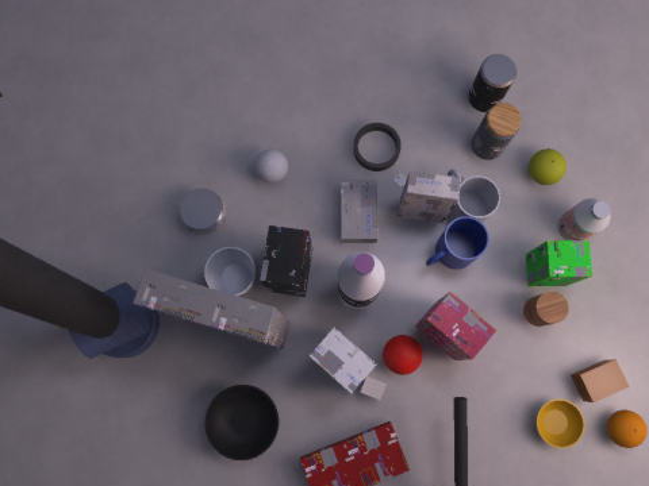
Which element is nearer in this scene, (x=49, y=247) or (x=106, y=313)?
(x=106, y=313)

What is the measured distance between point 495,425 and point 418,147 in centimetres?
54.9

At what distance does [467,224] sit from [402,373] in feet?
0.968

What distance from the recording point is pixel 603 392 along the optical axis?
1.123 meters

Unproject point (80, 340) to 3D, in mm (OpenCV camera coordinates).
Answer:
(-406, 163, 1073)

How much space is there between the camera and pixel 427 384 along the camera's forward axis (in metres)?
1.181

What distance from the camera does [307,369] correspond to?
119.2cm

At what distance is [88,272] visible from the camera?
1.237 meters

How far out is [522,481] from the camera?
3.752 feet

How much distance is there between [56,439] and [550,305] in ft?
3.038

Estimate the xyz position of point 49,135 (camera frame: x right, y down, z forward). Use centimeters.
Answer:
(-54.7, -21.4, 129.3)

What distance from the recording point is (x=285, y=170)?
1226mm

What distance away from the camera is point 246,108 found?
1.295 metres

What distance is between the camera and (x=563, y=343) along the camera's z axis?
1.190 m

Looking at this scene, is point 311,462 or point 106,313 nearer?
point 106,313

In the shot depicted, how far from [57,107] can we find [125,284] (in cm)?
43.2

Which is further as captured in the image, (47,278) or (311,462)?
(311,462)
